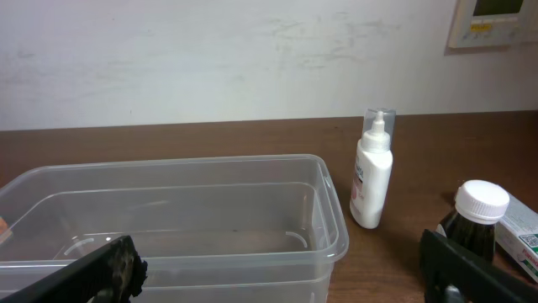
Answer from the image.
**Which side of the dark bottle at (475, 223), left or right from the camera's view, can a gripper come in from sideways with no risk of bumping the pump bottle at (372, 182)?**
Right

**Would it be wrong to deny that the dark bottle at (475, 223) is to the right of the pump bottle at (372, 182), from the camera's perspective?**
Yes

